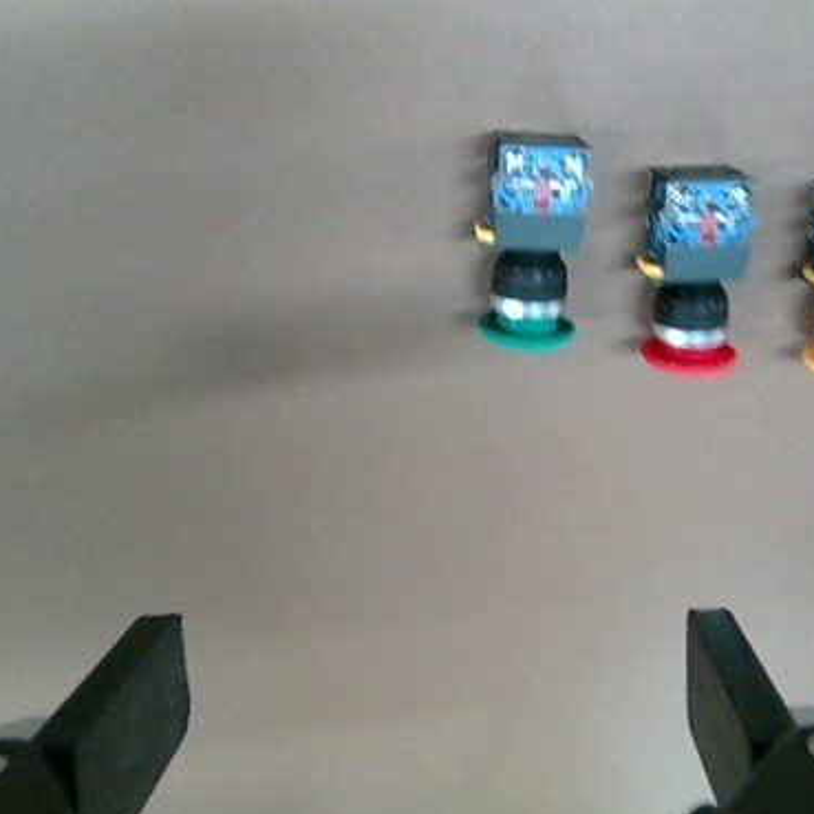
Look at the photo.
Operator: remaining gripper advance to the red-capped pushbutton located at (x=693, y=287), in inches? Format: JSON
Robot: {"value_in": 6.6}
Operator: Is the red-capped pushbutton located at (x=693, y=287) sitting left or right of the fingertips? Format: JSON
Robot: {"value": "right"}
